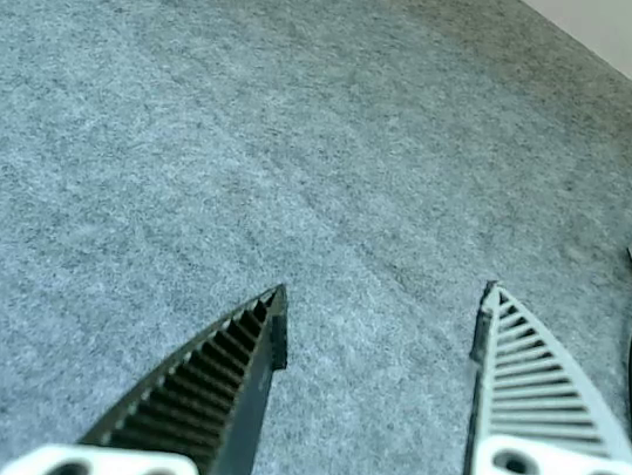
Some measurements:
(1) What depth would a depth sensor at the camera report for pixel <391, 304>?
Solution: 23 cm
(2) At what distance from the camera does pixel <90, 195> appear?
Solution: 22 cm
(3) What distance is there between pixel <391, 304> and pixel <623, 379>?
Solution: 11 cm
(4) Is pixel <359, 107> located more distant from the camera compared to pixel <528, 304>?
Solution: yes
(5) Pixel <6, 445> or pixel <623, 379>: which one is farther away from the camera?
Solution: pixel <623, 379>
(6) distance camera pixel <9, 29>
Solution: 27 cm
